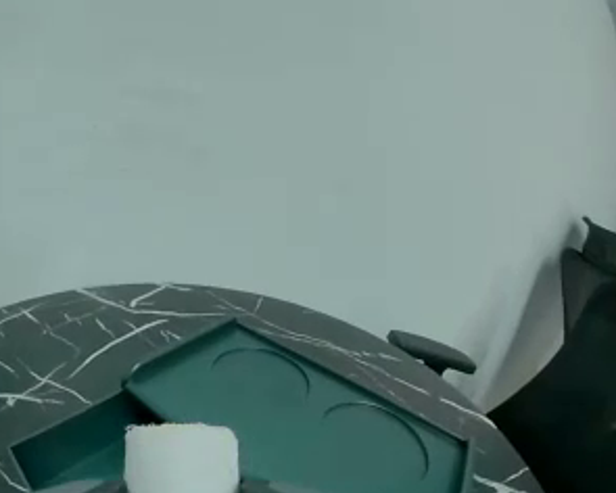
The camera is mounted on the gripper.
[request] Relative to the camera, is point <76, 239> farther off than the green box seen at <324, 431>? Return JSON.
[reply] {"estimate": true}
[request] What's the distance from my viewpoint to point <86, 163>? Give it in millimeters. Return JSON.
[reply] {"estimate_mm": 510}
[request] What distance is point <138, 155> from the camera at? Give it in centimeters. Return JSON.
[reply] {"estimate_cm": 55.5}
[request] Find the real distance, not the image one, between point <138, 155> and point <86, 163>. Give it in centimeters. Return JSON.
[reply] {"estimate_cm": 10.5}
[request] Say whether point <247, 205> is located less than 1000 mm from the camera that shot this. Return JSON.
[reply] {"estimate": true}
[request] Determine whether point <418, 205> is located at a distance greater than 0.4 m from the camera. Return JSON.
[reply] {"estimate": true}
